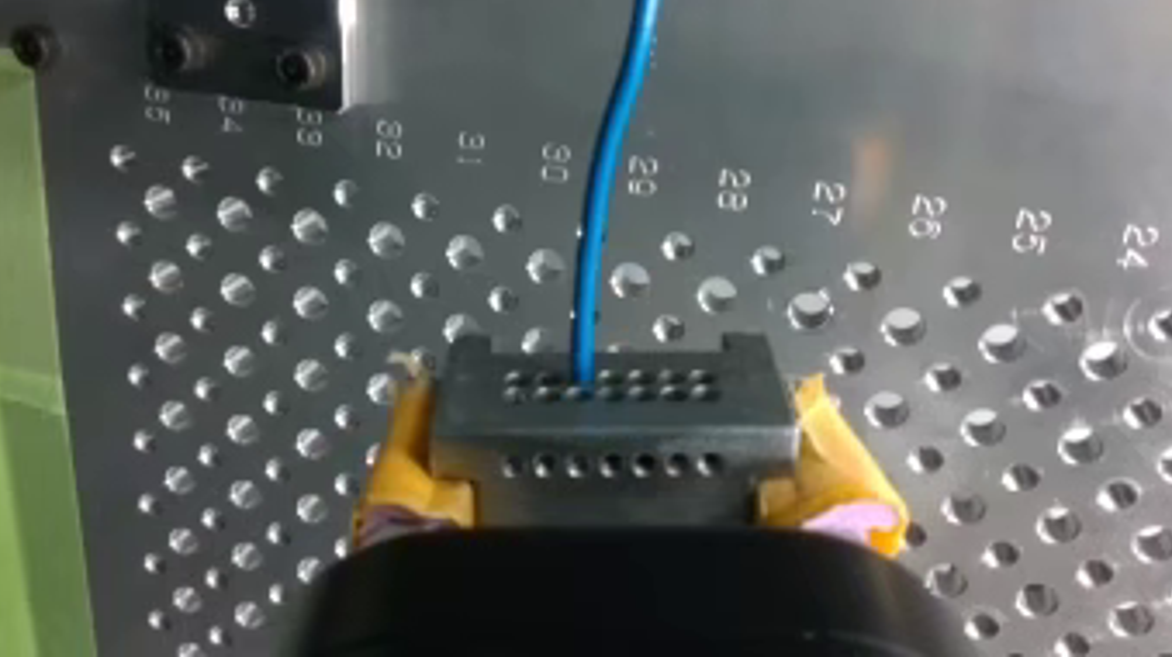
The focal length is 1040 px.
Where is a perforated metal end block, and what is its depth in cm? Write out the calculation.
Pixel: (641, 451)
Edge pixels: (433, 430), (796, 430)
Apparent span = 796 - 433 = 363 px
Real span ≈ 4.0 cm
Distance from the camera = focal length · real span / apparent span = 1040 · 4.0 / 363 = 11.5 cm
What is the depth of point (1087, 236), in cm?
20.8
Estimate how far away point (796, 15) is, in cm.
20.8
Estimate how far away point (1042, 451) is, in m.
0.225
